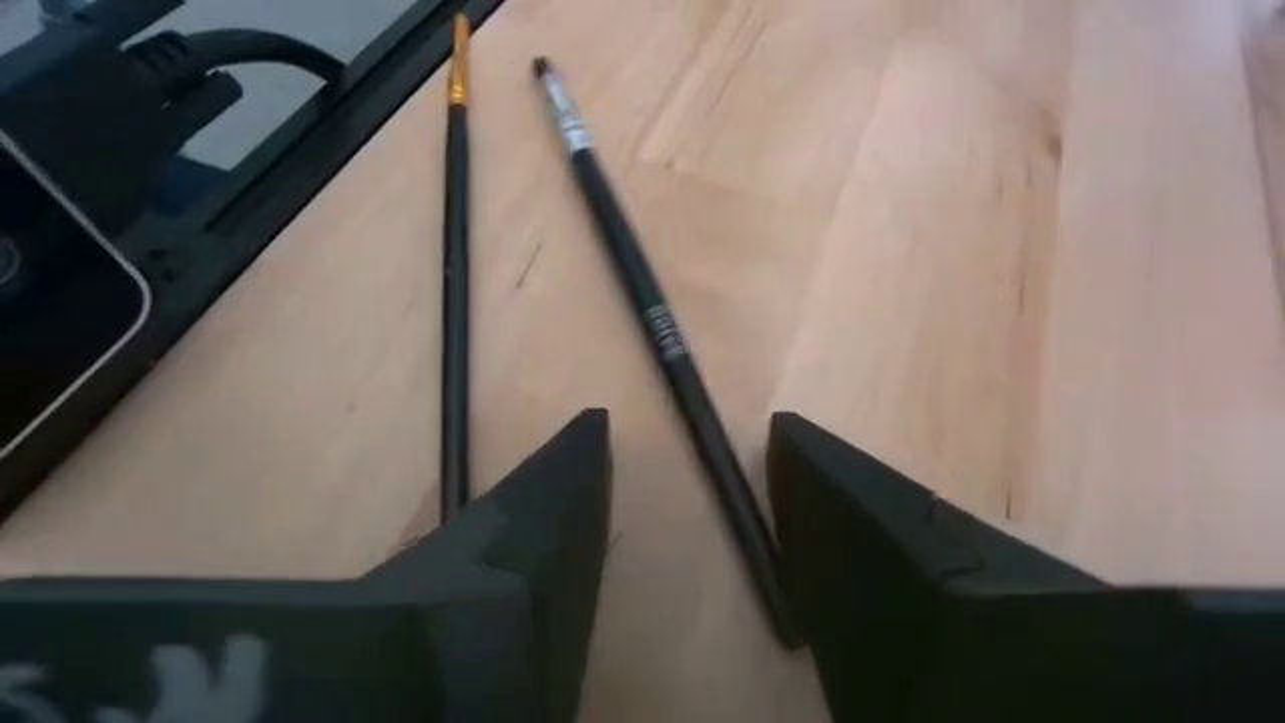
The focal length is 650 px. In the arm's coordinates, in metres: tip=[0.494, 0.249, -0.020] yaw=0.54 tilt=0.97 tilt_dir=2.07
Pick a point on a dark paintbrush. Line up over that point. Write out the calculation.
Dark paintbrush: pixel (663, 332)
Where the gripper would land: (700, 475)
Error right in the picture ≈ -0.007 m
Error up in the picture ≈ 0.017 m
Picture right, in the arm's axes = (cos(yaw), sin(yaw)) = (cos(0.54), sin(0.54)) = (0.858, 0.514)
Picture up, in the arm's axes = (-sin(yaw), cos(yaw)) = (-0.514, 0.858)
Move = error right × picture right + error up × picture up = -0.007 × (0.858, 0.514) + 0.017 × (-0.514, 0.858) = (-0.015, 0.011) m
New position = tip + move = (0.494, 0.249) + (-0.015, 0.011) = (0.479, 0.260) m
Distance to move = √((-0.015)² + 0.011²) = 0.019 m
Lined up to begin with (within 0.02 m)? 0.019 < 0.02, so yes
